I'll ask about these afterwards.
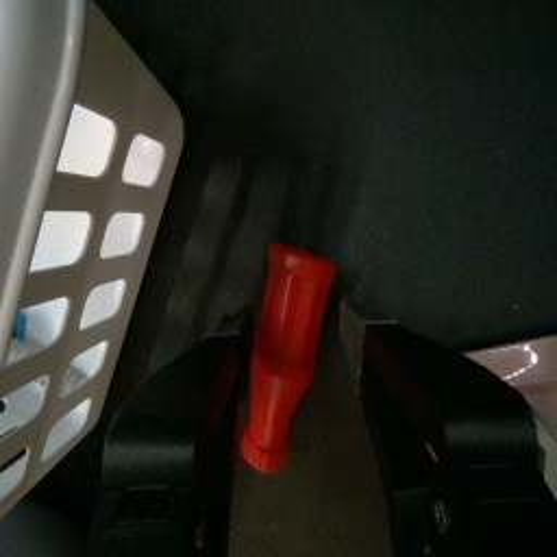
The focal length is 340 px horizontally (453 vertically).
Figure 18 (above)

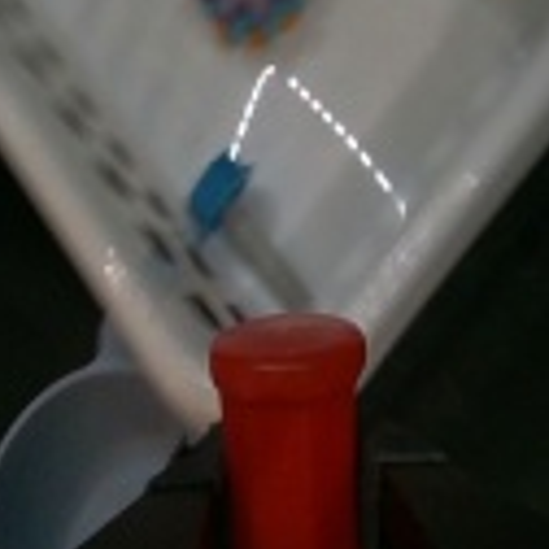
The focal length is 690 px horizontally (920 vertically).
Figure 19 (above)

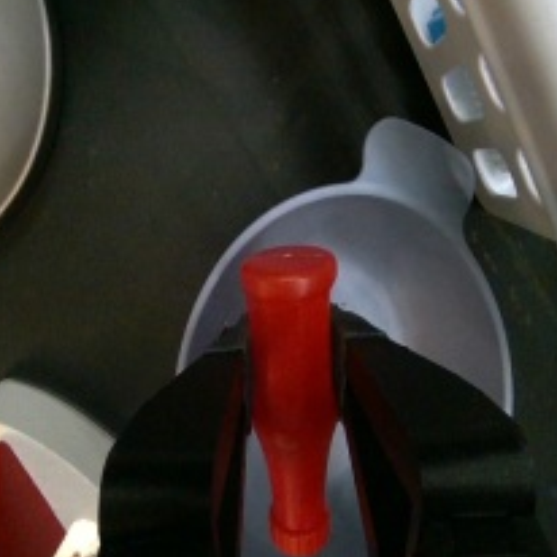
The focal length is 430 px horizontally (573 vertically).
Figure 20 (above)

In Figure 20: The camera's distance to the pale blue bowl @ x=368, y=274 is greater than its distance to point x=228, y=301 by 28 mm.
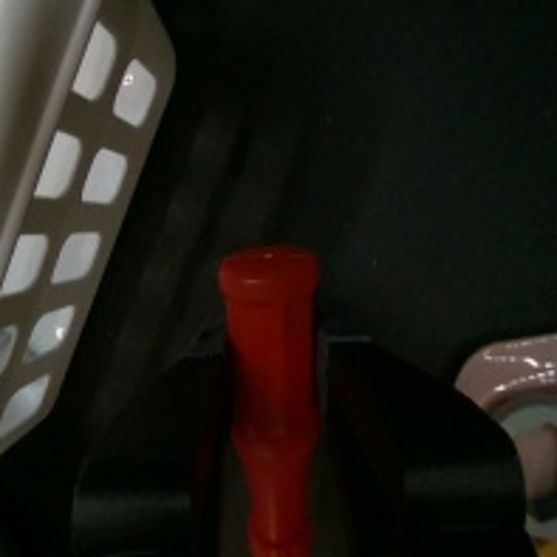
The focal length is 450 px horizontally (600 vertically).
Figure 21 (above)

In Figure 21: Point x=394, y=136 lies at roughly 167 mm from the camera.
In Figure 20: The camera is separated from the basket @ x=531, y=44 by 86 mm.
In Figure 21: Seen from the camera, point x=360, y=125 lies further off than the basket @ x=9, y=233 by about 78 mm.
